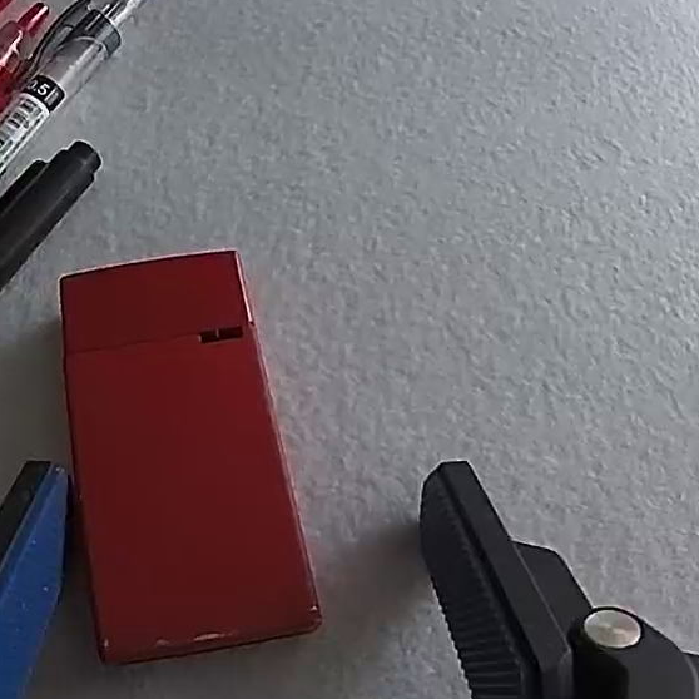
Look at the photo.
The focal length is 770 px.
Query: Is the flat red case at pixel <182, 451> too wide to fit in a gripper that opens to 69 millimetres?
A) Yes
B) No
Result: B
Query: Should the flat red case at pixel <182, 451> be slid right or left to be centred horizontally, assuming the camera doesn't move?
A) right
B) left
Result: A
